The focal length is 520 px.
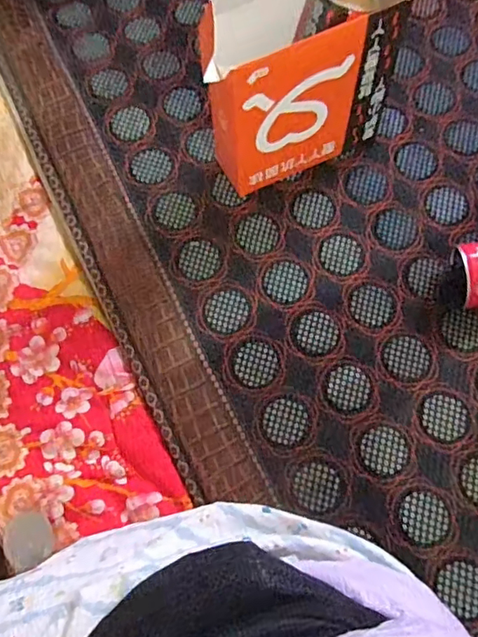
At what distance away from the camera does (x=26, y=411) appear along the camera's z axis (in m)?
0.577

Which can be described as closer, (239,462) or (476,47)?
(239,462)

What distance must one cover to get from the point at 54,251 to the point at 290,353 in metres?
0.321

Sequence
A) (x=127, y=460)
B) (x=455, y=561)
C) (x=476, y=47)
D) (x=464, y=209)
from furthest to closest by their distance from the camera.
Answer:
(x=476, y=47) > (x=464, y=209) > (x=127, y=460) > (x=455, y=561)

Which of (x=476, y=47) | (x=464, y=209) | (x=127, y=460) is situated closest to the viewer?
(x=127, y=460)

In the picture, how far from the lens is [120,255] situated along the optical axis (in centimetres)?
62.4

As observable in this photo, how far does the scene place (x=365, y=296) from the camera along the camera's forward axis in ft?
1.993

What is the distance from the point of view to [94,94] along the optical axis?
69.1cm

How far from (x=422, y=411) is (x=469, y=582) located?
0.555 ft

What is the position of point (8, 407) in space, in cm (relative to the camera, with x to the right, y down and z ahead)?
(-25.4, 9.9, 57.8)

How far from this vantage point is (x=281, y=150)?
59.2 cm

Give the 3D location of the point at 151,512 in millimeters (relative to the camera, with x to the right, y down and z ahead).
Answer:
(-92, 206, 551)

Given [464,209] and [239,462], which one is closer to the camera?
[239,462]

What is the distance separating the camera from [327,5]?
0.499m

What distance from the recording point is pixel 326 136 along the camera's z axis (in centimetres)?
61.4

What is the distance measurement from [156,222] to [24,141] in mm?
232

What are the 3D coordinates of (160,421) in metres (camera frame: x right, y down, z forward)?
(-0.087, 0.114, 0.578)

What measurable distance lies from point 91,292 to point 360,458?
36.4 centimetres

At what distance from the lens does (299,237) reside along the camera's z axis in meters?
0.627

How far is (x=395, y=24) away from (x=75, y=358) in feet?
1.615

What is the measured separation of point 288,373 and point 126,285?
0.708 feet

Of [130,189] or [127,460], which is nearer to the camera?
[127,460]

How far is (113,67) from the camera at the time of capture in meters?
0.707
